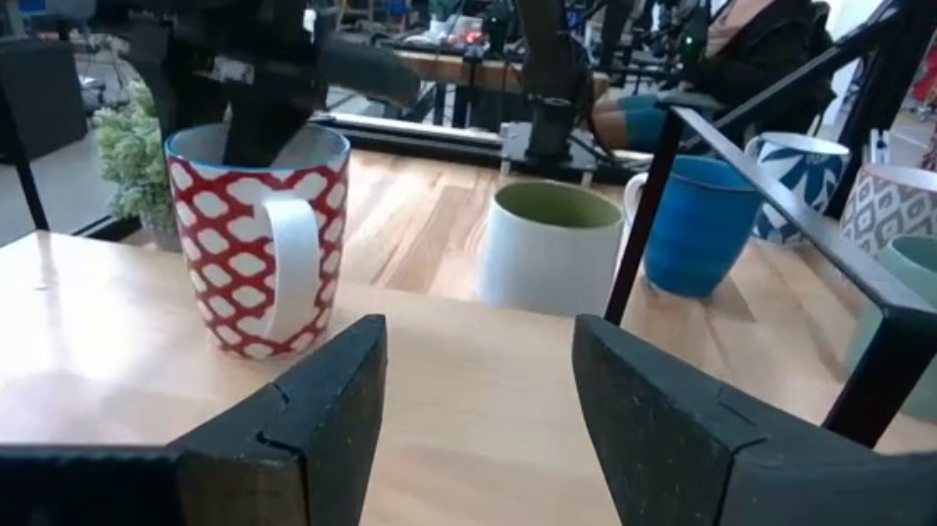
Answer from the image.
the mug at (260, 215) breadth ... 7.1 centimeters.
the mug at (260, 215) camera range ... 22.6 centimeters.
